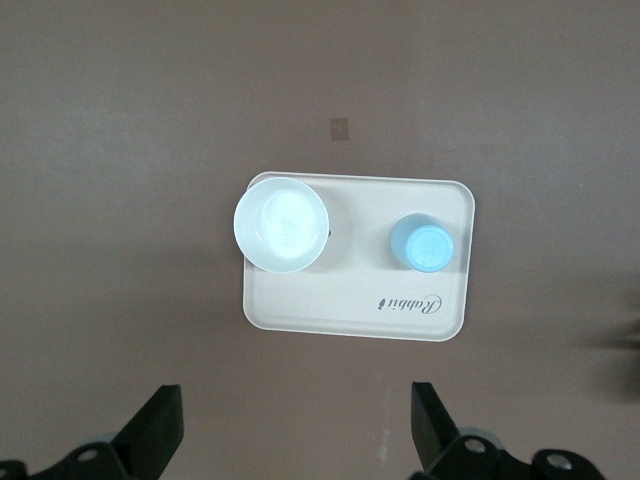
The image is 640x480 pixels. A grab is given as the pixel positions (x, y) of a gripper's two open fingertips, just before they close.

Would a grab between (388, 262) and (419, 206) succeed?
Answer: No

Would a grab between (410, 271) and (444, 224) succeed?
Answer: Yes

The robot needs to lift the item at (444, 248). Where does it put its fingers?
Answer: [[403, 271], [440, 216]]

